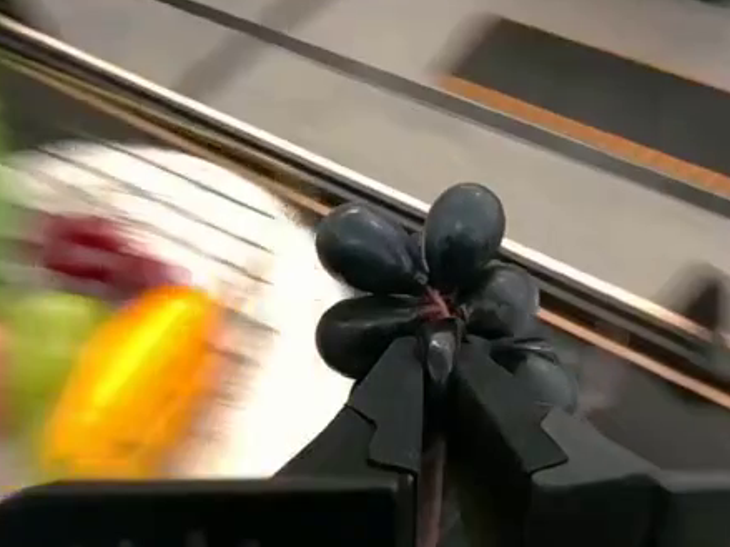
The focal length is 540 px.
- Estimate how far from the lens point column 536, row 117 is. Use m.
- around 1.68 m
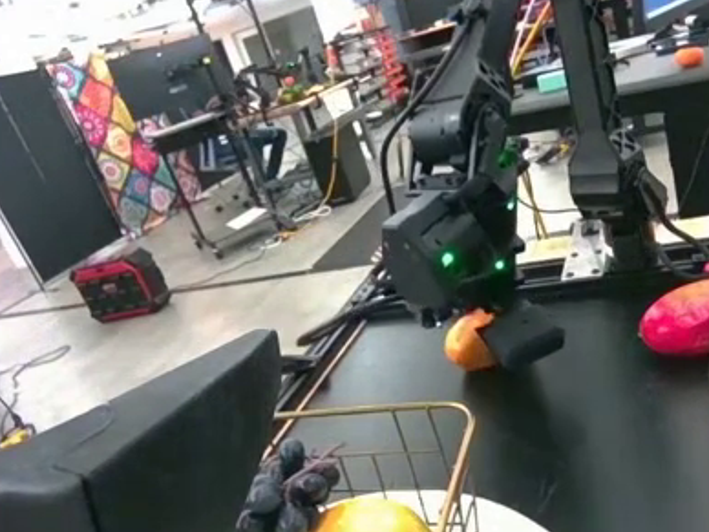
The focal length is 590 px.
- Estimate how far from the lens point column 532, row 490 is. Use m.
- around 0.44 m
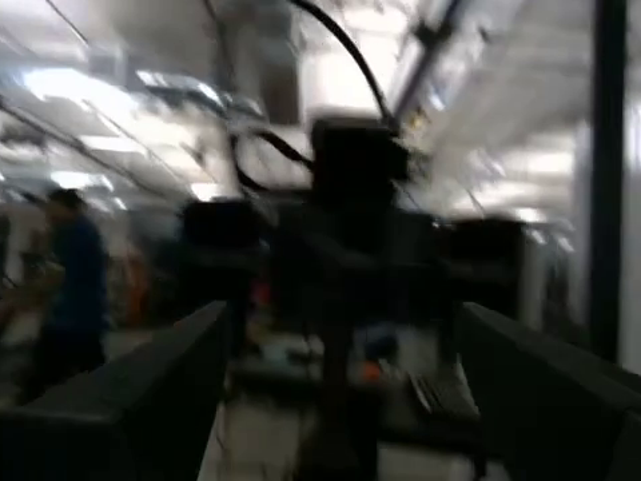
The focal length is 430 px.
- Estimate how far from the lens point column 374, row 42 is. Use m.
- around 2.78 m
